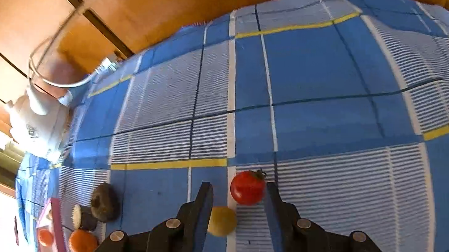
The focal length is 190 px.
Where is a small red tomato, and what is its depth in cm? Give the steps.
Location: (247, 183)
Edges: (247, 170), (247, 205)
Size in the image = 205 - 170 = 35 px
Physical size ~ 2.5 cm
Distance = focal length * physical size / size in the image = 190 * 2.5 / 35 = 13.6 cm
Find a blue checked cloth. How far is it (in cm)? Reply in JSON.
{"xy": [357, 98], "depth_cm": 14.1}
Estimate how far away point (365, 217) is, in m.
0.11
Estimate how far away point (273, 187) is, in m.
0.11
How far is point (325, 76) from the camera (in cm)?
15.9
